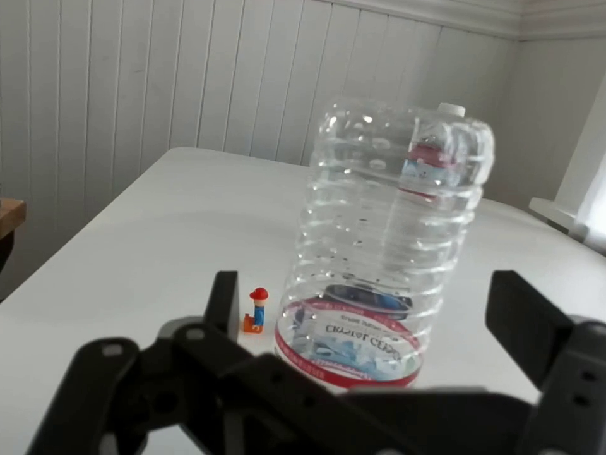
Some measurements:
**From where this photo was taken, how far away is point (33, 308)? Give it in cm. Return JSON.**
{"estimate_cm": 33.4}

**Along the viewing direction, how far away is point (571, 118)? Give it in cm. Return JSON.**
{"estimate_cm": 113.3}

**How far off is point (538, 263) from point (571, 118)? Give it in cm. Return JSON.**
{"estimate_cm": 59.7}

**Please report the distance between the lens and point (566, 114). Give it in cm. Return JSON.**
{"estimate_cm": 115.1}

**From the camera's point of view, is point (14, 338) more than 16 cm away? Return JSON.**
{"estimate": true}

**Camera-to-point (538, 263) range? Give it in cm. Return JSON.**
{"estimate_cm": 70.9}

